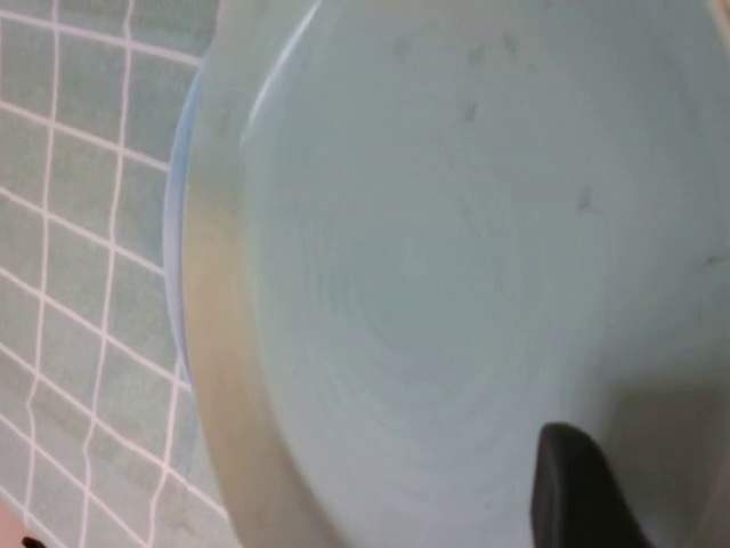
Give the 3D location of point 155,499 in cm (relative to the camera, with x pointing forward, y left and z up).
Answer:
(28.8, 8.3, -9.0)

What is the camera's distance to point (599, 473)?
0.308 feet

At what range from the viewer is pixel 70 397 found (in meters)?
0.320

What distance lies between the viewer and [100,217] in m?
0.279

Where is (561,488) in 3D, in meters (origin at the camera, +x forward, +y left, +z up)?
(0.090, -0.027, -0.027)

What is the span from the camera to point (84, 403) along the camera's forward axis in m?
0.312

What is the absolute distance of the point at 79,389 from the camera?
314 mm

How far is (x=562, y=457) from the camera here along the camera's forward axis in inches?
3.86

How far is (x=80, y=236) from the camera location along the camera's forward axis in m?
0.291

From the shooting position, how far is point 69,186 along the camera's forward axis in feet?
0.953

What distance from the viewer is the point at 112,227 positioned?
276mm
